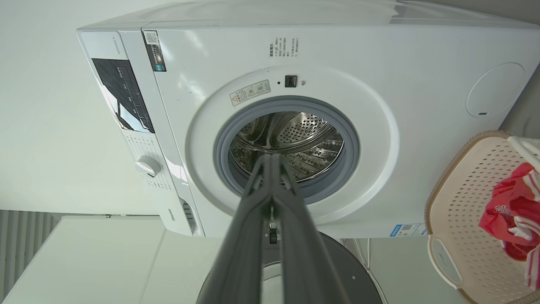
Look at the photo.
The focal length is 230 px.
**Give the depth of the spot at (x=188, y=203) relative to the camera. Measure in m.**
0.610 m.

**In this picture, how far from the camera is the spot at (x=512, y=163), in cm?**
43.5 cm, roughly.

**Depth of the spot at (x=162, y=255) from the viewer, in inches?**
About 53.8 in from the camera.

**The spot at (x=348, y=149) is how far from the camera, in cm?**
51.8 cm, roughly.

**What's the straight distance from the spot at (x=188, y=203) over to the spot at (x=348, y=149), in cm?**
They're about 43.4 cm apart.

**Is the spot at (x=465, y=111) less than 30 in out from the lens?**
yes

